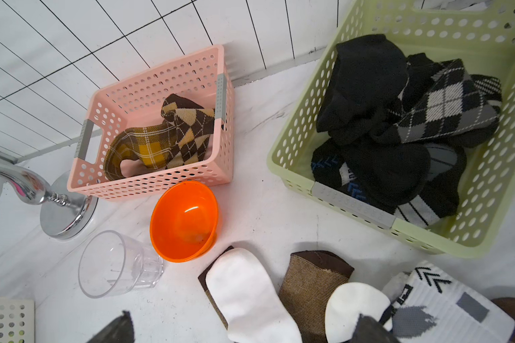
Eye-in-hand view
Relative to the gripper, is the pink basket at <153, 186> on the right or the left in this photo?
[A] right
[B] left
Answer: B
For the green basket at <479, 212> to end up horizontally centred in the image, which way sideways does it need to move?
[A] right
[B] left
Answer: B
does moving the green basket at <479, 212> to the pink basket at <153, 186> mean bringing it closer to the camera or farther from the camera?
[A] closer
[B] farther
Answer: B
